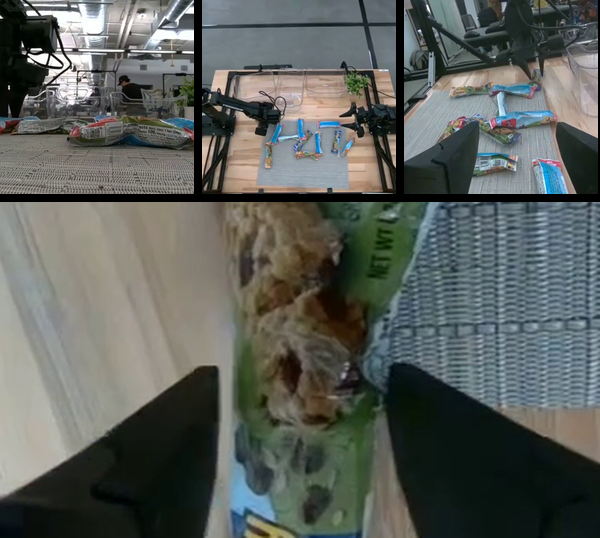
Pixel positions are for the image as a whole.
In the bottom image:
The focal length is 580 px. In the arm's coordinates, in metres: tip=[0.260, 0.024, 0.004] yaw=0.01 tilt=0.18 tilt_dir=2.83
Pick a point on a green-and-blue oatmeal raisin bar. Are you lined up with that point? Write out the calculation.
Green-and-blue oatmeal raisin bar: pixel (305, 306)
Spot straight below the gripper: (308, 393)
Offset right in the image ≈ 0.000 m
Offset up in the image ≈ 0.022 m
Image right, in the arm's axes = (cos(yaw), sin(yaw)) = (cos(0.01), sin(0.01)) = (1.000, 0.010)
Image up, in the arm's axes = (-sin(yaw), cos(yaw)) = (-0.010, 1.000)
Move = offset right * image right + offset up * image up = 0.000 * (1.000, 0.010) + 0.022 * (-0.010, 1.000) = (0.000, 0.022) m
New position = tip + move = (0.260, 0.024) + (0.000, 0.022) = (0.260, 0.046) m
Length of the move = sqrt(0.000^2 + 0.022^2) = 0.022 m
Lined up (within 0.02 m)? 0.022 >= 0.02, so no
